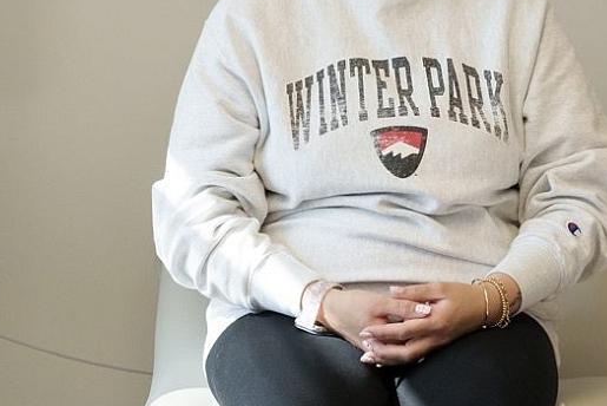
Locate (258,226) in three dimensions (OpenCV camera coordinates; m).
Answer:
(-0.06, 0.03, 2.07)

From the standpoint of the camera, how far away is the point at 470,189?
2076mm

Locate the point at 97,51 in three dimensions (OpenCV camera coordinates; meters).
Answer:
(-0.37, -0.27, 2.70)

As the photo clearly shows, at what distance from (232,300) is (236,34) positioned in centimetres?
39

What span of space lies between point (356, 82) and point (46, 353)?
961mm

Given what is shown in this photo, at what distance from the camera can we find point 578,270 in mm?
2044

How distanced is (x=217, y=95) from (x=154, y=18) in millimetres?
603

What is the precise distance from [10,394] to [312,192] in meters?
0.94

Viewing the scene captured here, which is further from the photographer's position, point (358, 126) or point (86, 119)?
point (86, 119)

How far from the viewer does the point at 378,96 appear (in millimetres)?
2109

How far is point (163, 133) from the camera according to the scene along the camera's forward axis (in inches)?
107

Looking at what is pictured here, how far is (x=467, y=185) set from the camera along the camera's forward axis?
2076 mm

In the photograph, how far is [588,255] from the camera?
80.7 inches

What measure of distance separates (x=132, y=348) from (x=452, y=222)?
0.88m

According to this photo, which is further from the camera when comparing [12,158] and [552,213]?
[12,158]

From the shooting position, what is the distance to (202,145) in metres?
2.10

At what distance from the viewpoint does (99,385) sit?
2.78m

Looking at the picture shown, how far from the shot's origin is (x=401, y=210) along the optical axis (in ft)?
6.81

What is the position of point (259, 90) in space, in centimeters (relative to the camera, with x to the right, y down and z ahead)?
(-6, -16, 214)

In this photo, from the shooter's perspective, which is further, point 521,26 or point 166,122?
point 166,122

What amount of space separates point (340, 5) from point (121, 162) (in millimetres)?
695
